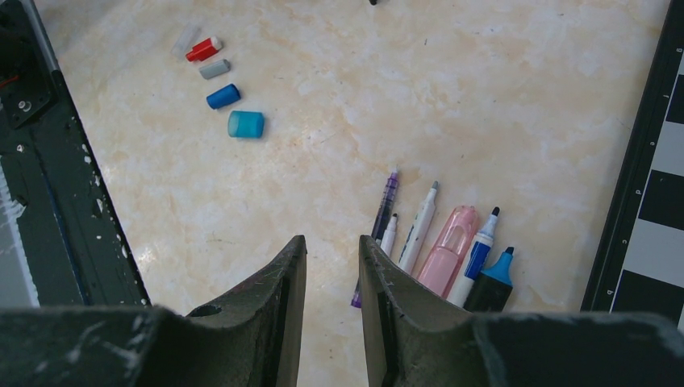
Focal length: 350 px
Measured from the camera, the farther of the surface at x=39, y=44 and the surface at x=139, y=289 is the surface at x=39, y=44.
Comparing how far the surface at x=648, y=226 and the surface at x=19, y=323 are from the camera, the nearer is the surface at x=19, y=323.
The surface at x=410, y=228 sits 28.9 cm from the camera.
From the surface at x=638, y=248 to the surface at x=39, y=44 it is 67.5 cm.
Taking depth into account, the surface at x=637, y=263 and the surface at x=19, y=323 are 30.0 cm apart.
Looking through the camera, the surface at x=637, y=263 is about 22.7 cm away.
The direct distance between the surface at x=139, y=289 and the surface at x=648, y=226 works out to 43.2 cm.
